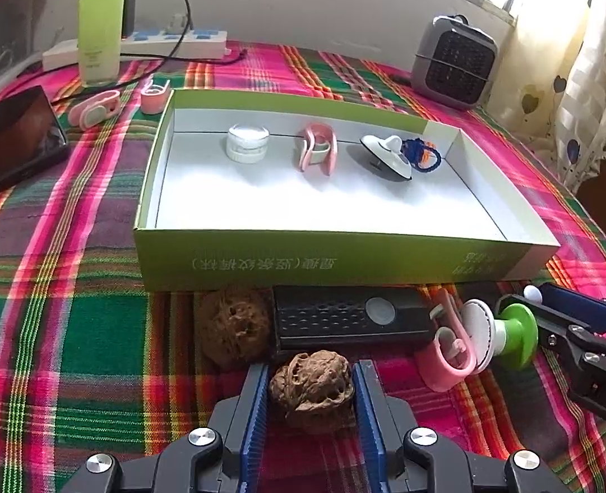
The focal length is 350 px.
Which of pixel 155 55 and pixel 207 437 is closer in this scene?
pixel 207 437

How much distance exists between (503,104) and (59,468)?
894mm

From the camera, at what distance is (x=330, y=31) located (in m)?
0.56

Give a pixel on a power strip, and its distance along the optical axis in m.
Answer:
(176, 42), 0.357 m

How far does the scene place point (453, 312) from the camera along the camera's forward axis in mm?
140

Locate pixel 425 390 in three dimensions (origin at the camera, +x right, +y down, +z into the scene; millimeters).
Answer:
(53, 61, 133)

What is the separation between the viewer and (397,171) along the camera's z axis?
229 millimetres

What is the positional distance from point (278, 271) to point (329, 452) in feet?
0.24

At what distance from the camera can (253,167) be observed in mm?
216

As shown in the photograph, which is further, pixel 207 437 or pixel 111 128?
pixel 111 128

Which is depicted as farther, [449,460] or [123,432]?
[123,432]

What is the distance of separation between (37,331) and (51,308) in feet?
0.04

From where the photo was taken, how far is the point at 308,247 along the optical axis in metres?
0.14

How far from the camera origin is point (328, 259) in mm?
142

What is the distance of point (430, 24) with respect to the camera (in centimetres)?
39.1

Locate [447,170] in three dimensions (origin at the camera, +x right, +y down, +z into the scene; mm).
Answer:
(126, -69, 282)

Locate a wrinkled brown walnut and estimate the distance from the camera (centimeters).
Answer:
(311, 395), 9.8 centimeters

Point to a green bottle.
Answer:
(100, 19)

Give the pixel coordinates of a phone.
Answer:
[19, 136]

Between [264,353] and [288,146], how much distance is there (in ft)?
0.55

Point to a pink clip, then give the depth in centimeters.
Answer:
[447, 355], 13.1 centimeters

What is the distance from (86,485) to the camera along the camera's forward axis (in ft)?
0.16
